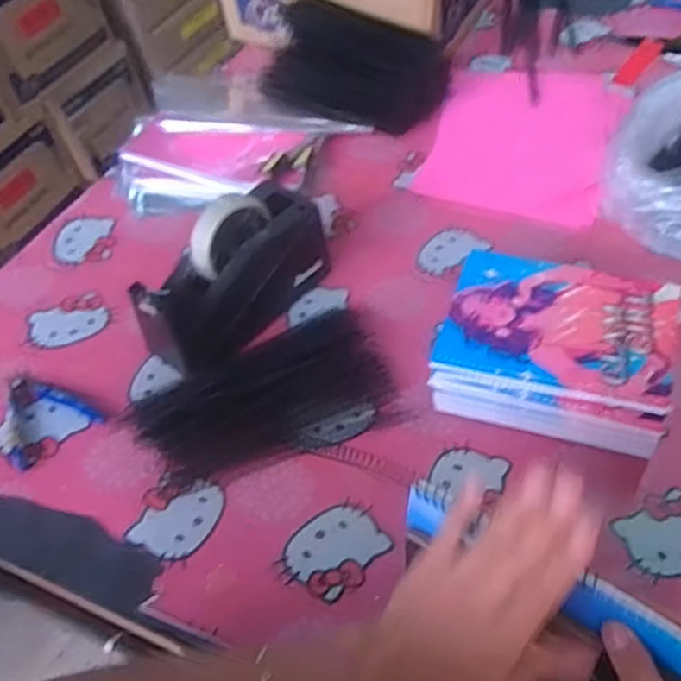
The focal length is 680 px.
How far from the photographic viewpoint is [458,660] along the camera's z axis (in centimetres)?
35.6

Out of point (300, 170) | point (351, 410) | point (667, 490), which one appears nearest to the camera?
point (667, 490)

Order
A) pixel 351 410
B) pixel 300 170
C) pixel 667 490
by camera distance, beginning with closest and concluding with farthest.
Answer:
pixel 667 490
pixel 351 410
pixel 300 170

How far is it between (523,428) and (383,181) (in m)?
0.406

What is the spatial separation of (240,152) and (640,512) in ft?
2.188

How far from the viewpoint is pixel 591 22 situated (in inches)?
43.14

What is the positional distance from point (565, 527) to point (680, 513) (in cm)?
27.2

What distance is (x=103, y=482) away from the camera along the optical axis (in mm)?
623

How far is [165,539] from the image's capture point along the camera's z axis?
0.580 metres

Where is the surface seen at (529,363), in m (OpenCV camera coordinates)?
(0.163, 0.024, 0.563)

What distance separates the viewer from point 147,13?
8.136ft

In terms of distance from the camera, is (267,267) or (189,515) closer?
(189,515)

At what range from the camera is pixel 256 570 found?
0.550 m

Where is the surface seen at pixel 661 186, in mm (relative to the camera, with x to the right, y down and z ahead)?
(335, -154, 691)

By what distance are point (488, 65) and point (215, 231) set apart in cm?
56.7

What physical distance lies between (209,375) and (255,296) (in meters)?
0.092

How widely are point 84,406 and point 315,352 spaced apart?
0.750ft

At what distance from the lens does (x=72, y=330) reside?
0.773 m

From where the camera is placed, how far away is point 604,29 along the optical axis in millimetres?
1068

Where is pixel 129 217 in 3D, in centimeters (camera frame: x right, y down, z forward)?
(-24.9, -13.8, 88.9)

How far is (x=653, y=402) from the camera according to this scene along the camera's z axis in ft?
1.718

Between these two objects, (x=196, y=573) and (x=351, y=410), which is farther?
(x=351, y=410)
